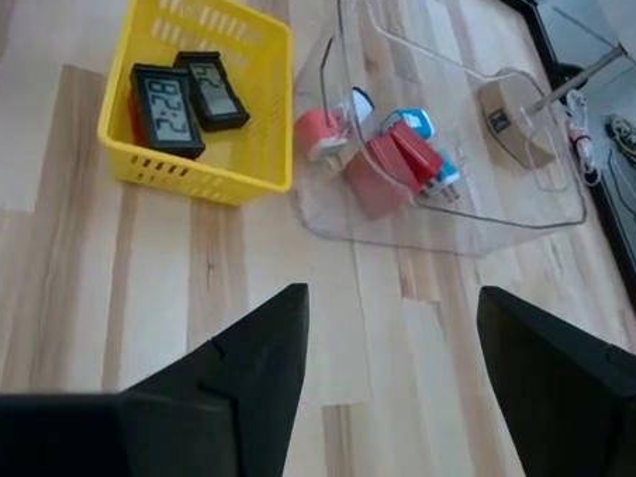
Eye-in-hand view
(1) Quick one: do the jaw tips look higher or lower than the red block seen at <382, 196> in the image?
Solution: lower
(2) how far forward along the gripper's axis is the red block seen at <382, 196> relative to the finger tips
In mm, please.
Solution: 257 millimeters
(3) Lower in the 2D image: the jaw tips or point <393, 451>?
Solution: point <393, 451>
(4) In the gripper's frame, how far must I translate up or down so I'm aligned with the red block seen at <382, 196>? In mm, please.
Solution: down 51 millimeters
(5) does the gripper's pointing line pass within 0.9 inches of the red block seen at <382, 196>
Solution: no
